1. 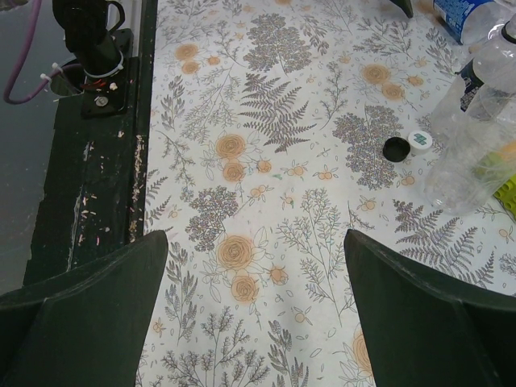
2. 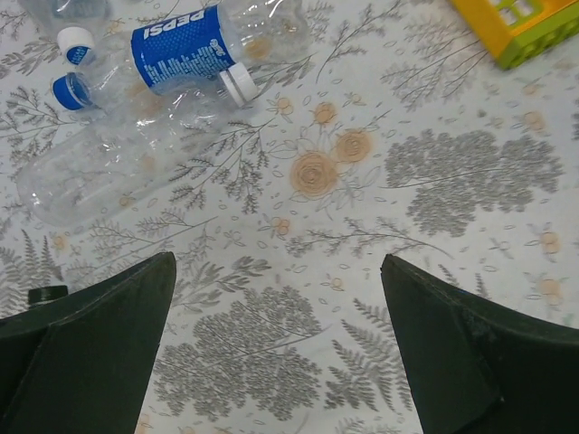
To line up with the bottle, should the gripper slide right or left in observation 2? Left
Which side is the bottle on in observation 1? Right
